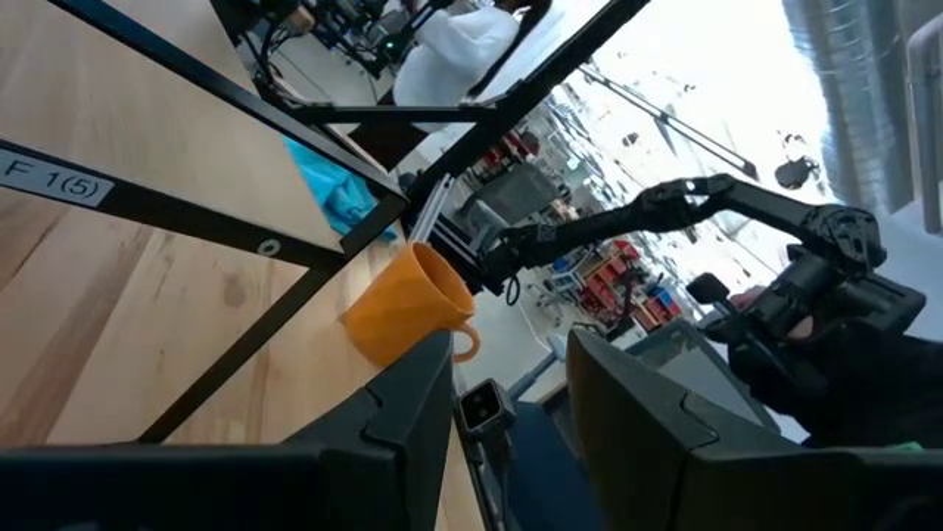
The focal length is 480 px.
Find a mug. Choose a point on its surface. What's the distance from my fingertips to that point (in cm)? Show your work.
Where the fingertips would meet: at (518, 353), depth ≈ 11.0 cm
Mug: at (417, 301), depth ≈ 42.1 cm
Ahead = object depth - fingertip depth = 42.1 - 11.0 = 31.1 cm
Right of the fingertips ≈ -6.0 cm
Down from the fingertips ≈ 0.9 cm
Total distance = sqrt(ahead^2 + right^2 + down^2) = sqrt(31.1^2 + (-6.0)^2 + 0.9^2) = 31.7 cm
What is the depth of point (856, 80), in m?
2.955
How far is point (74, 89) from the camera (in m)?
0.124
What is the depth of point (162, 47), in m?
0.098
